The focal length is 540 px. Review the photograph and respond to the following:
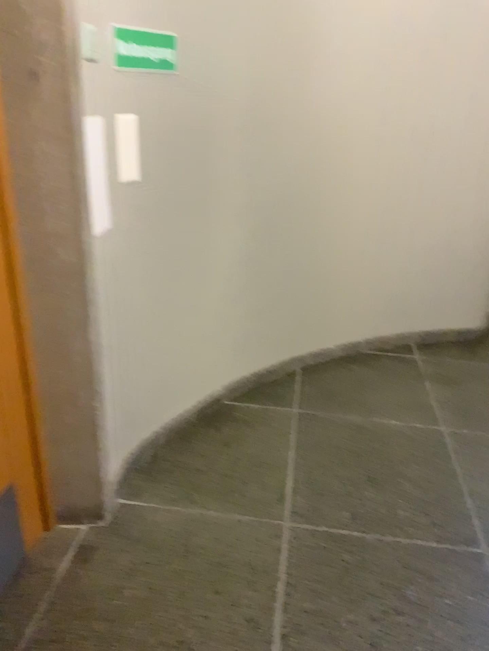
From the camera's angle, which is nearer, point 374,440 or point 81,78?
point 81,78

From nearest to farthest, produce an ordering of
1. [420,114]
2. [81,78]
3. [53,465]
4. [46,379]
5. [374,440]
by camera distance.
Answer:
1. [81,78]
2. [46,379]
3. [53,465]
4. [374,440]
5. [420,114]

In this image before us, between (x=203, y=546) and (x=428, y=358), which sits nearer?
(x=203, y=546)

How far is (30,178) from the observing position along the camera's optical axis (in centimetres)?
138

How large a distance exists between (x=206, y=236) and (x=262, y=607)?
1365mm

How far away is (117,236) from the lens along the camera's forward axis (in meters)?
1.78

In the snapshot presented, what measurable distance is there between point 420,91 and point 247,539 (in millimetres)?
2256

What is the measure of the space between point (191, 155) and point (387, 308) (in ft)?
5.42

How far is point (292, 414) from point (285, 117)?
1.34m

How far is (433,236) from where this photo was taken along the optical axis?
10.2 feet

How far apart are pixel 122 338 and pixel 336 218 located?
1.36 meters

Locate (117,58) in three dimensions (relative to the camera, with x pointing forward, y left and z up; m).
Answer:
(1.60, 0.38, 0.77)

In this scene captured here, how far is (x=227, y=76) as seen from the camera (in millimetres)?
2043

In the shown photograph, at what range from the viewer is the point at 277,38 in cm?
217

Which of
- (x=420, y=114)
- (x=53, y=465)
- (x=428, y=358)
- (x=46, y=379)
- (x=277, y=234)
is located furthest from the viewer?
(x=428, y=358)

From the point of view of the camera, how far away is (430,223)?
3.06m

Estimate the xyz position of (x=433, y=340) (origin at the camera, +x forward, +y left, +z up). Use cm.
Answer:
(333, -117, -14)

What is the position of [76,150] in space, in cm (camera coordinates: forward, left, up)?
(139, 43, 43)

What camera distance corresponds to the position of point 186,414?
2.44 meters

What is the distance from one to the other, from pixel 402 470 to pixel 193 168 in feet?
4.79

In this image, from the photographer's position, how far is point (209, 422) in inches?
95.8

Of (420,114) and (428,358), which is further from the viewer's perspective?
(428,358)

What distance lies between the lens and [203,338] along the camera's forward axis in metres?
2.41
